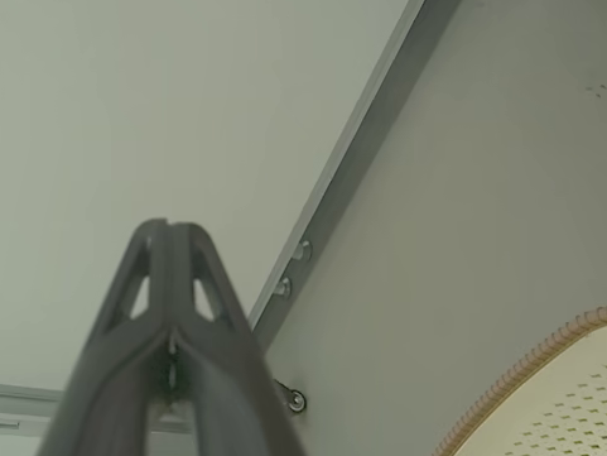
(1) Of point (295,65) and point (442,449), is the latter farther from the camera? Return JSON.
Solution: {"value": false}
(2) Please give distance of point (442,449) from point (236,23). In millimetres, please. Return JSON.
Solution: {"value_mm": 515}
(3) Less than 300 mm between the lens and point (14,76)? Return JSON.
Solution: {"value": false}
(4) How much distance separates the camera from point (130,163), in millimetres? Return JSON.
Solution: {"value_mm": 835}
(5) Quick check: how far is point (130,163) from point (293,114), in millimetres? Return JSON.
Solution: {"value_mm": 235}
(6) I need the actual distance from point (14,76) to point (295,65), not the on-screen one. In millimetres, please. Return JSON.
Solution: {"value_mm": 363}
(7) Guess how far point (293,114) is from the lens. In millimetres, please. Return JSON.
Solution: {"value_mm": 863}
